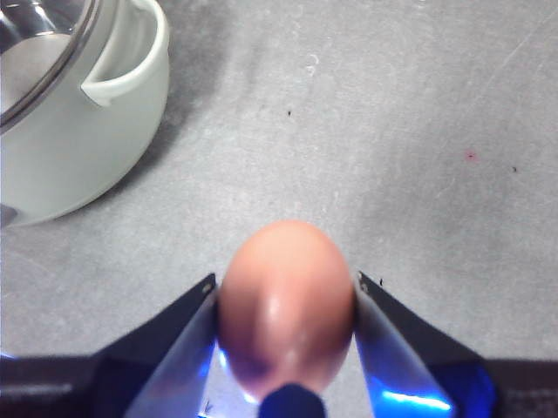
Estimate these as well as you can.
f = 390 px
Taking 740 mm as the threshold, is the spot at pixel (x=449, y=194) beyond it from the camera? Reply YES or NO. NO.
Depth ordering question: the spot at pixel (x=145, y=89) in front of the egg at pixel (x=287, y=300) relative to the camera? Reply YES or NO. NO.
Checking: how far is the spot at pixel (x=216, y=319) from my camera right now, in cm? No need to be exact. 12
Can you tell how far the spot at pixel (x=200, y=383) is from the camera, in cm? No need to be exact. 11
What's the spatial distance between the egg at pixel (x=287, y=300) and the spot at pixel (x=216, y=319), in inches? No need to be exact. 1
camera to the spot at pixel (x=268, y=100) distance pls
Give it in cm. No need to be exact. 35
